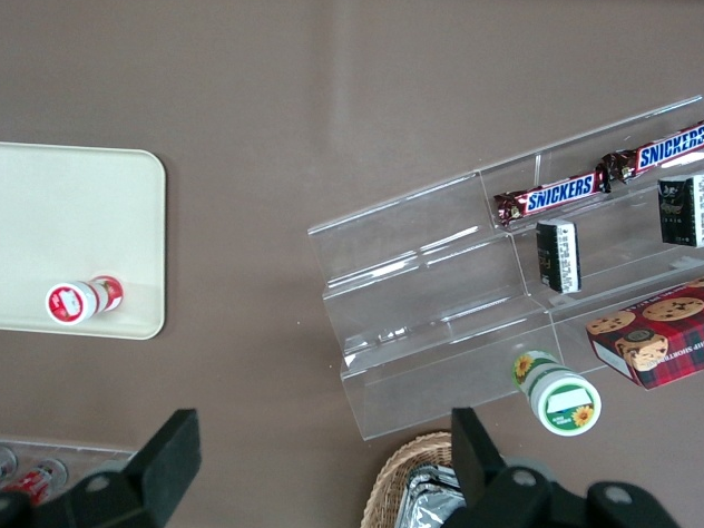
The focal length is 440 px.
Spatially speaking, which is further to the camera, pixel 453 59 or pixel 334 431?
pixel 334 431

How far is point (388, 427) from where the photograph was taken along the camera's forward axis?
0.476 metres

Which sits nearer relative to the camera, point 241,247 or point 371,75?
point 371,75

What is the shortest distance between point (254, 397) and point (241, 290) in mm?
152

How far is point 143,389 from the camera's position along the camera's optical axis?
2.072 ft

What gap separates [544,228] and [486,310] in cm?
14.7

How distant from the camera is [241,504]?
0.646 m

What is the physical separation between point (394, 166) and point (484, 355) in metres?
0.254

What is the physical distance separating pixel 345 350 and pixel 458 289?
6.62 inches

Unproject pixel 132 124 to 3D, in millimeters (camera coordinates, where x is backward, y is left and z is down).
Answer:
(-578, 284, -181)

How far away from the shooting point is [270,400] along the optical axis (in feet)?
2.030

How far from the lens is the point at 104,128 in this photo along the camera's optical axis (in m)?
0.582

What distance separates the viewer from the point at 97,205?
59.6cm

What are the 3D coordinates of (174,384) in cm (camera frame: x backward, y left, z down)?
(-62.6, 24.8, 16.9)

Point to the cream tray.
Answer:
(61, 209)

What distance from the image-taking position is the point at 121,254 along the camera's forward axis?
0.603 meters

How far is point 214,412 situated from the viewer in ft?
2.058

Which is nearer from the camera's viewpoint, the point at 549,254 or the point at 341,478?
the point at 549,254
